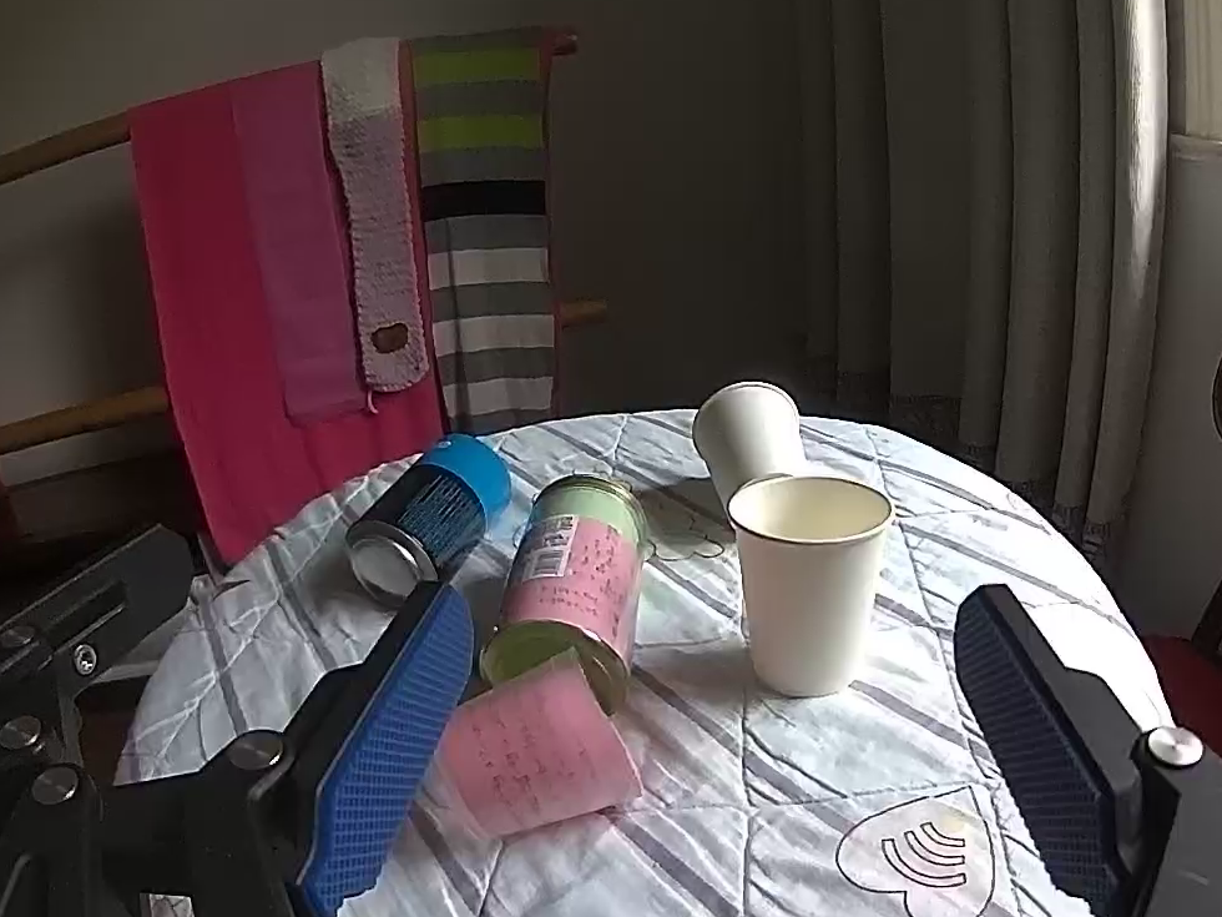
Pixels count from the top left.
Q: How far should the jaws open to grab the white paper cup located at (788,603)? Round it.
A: My estimate is 6 centimeters.
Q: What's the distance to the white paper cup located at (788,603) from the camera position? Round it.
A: About 32 centimeters from the camera.
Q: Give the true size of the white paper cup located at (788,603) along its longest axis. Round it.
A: Around 10 centimeters, longest side.
